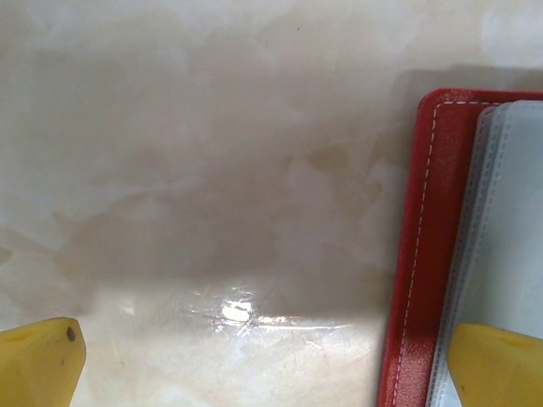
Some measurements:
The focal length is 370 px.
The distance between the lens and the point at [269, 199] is 10 cm.
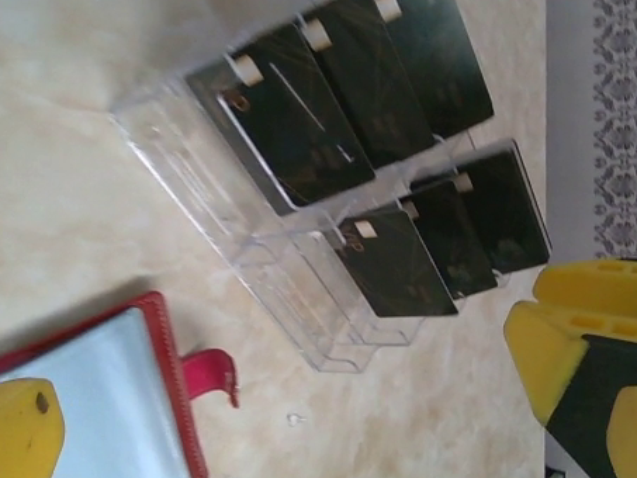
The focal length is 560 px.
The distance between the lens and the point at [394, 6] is 23 cm.
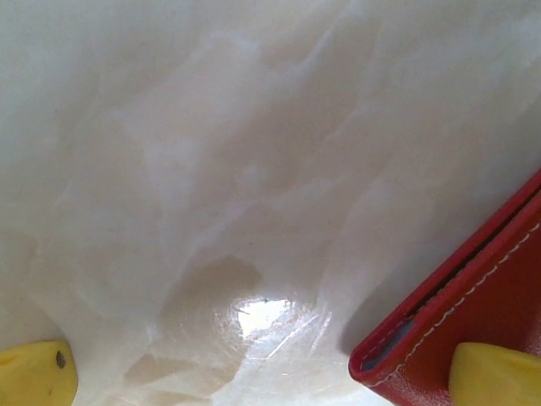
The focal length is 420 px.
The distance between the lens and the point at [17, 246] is 8 cm.
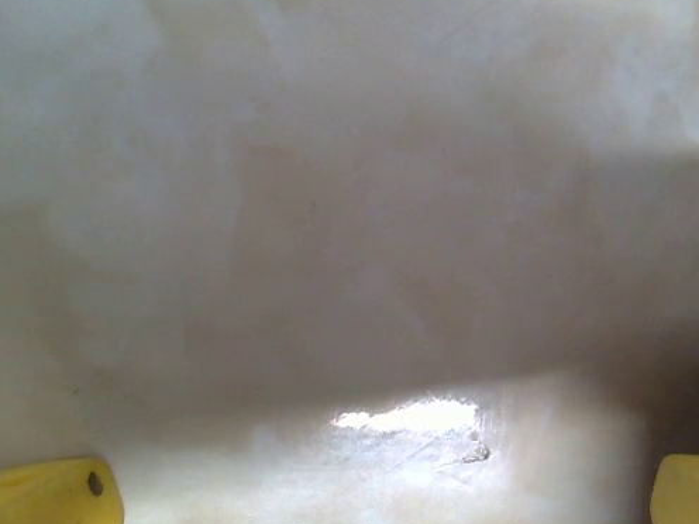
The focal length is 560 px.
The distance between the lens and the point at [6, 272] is 8 cm.
